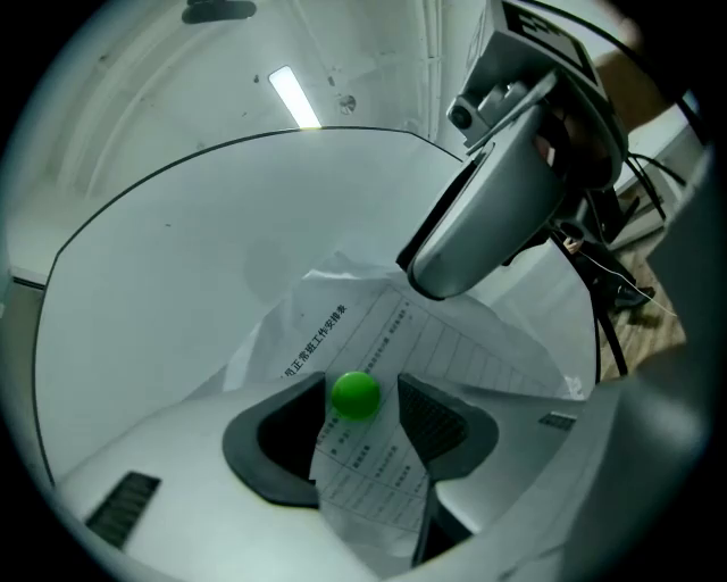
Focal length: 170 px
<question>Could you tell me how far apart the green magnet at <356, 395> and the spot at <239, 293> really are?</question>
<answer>I get 10.8 cm.</answer>
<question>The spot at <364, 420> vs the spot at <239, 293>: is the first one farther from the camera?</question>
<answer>No.</answer>
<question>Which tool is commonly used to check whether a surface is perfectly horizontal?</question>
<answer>A spirit level.</answer>
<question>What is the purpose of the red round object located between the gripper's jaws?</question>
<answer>The round object is green, not red; its purpose is unclear.</answer>
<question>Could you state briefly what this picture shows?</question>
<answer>The picture shows a gripper with its open jaws on either side of a round green object, above a printed paper on a white surface.</answer>
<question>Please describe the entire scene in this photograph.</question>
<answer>A wide-angle view looks past the two dark-tipped jaws of a gripper towards a white surface, where a round green object sits between the jaws near a sheet of paper printed with Chinese text. Another grey and black mechanical device reaches in from the upper right. A bright rectangular ceiling light is visible above, and cables and part of a wood-toned floor appear on the right.</answer>
